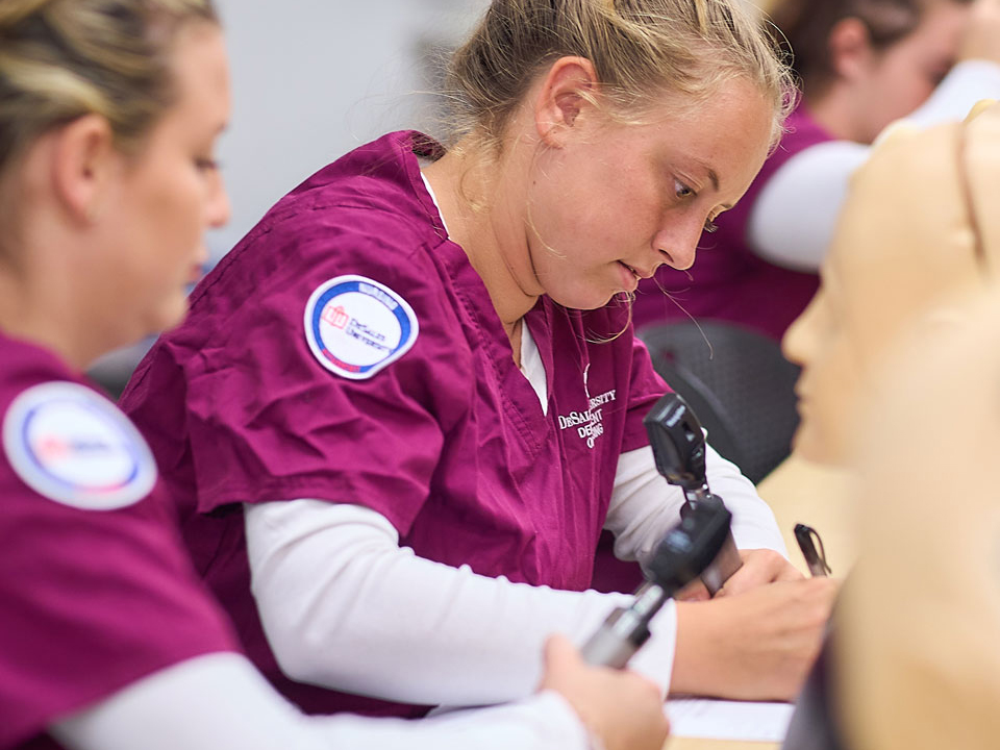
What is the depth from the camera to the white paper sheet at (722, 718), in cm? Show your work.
Edges: (668, 716), (789, 722)
True span across the line of sight ~ 7.8 cm
Apparent span = sqrt((789 - 668)**2 + (722 - 716)**2) = 121 px
Focal length ~ 3710 px
Distance = focal length * true span / apparent span = 3710 * 7.8 / 121 = 239.2 cm
